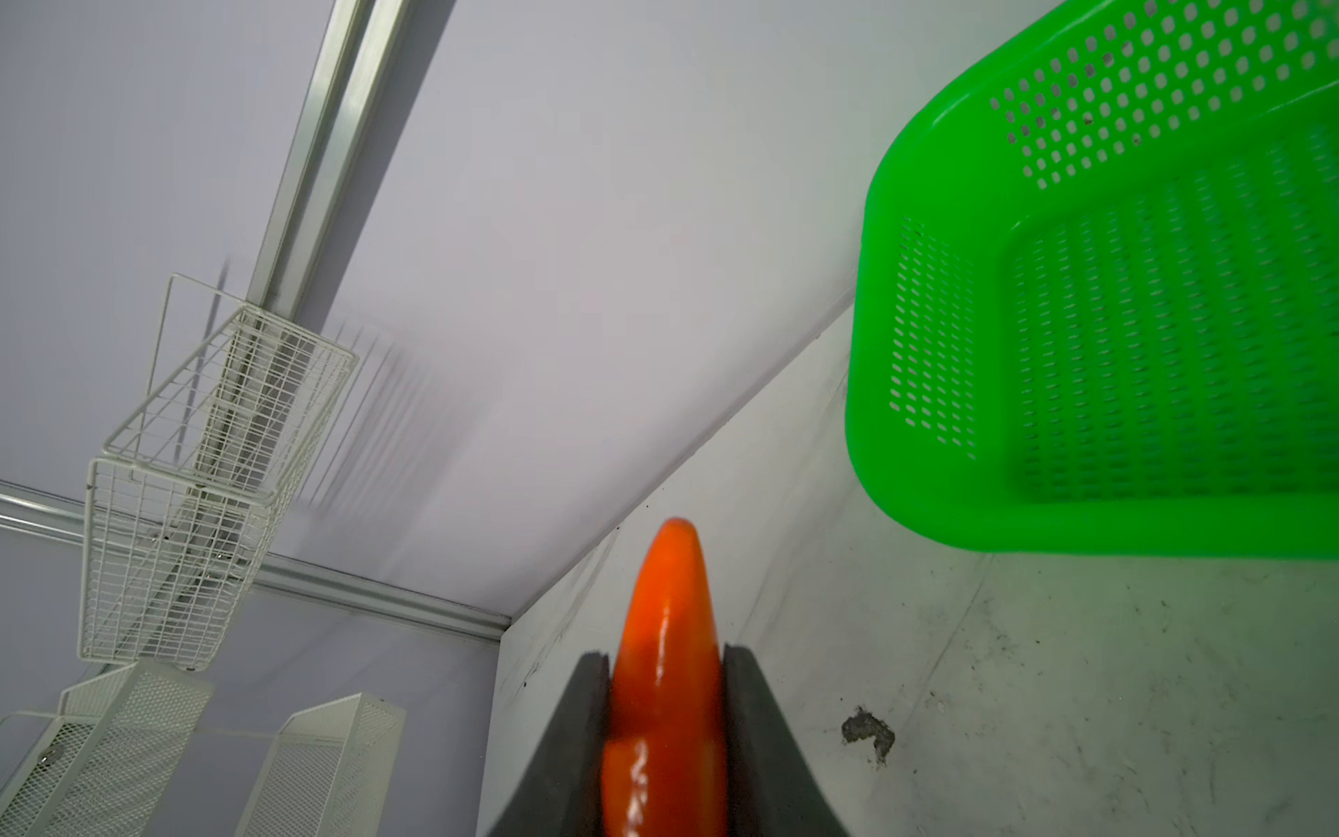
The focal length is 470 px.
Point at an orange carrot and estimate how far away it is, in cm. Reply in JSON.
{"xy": [662, 771], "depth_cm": 6.3}
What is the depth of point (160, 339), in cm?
36.5
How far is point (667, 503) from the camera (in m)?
0.508
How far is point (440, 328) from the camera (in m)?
0.424
